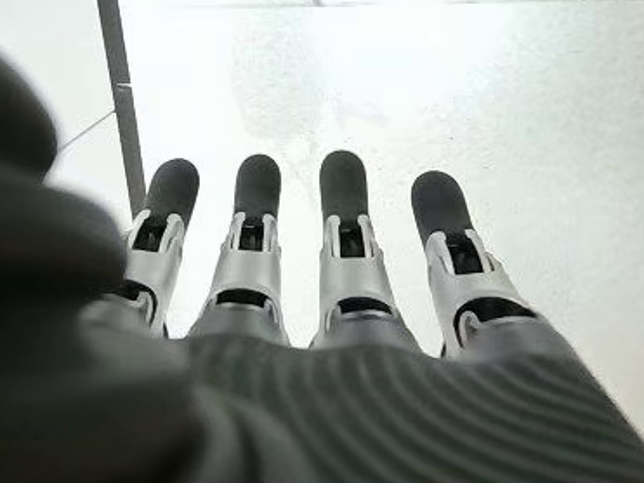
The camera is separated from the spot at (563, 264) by 25.0 in.
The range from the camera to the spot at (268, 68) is 21.1 in.
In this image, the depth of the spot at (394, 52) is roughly 20.7 in.
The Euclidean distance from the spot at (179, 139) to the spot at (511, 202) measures 14.9 in.
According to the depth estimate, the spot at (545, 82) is 21.1 in from the camera.
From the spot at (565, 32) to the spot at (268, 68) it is 11.5 in.
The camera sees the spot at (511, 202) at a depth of 23.7 in.
